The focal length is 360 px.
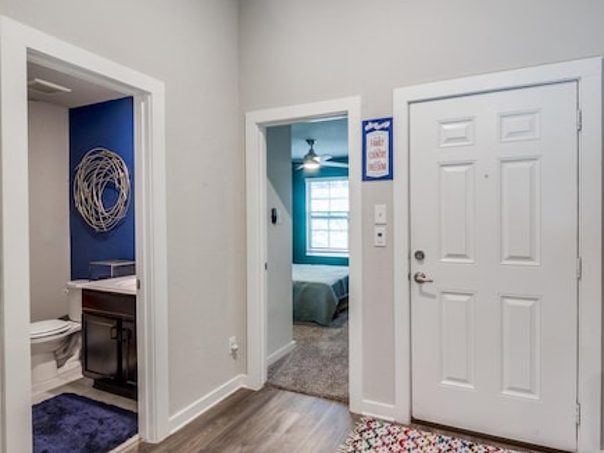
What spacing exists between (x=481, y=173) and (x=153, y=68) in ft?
6.35

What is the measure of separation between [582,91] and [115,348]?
3.21 m

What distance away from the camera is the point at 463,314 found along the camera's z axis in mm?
2031

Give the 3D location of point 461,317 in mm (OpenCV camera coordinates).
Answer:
(935, 526, 2036)

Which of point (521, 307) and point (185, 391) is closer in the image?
point (521, 307)

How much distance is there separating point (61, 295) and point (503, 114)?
432 centimetres

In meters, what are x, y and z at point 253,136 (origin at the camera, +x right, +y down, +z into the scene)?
(-0.34, -0.66, 2.68)

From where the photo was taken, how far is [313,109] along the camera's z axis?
2.41 metres

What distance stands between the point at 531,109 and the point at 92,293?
9.99ft

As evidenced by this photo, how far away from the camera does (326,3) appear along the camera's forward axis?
2383mm

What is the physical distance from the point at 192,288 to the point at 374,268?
45.6 inches

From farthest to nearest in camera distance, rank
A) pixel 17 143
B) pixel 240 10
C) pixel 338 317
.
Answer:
pixel 338 317
pixel 240 10
pixel 17 143

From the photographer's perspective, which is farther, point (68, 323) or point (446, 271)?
point (68, 323)

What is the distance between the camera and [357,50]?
228cm

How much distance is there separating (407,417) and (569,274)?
1246 mm

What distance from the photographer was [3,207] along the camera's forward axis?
4.88 feet

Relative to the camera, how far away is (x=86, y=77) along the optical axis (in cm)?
185

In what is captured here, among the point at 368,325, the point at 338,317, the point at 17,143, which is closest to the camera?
the point at 17,143

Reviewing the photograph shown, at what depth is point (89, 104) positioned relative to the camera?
381cm

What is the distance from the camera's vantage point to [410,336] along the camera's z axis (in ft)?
7.14

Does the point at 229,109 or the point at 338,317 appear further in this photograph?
the point at 338,317

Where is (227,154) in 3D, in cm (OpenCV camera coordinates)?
(-52, -51, 265)

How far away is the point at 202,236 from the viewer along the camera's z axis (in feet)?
8.05
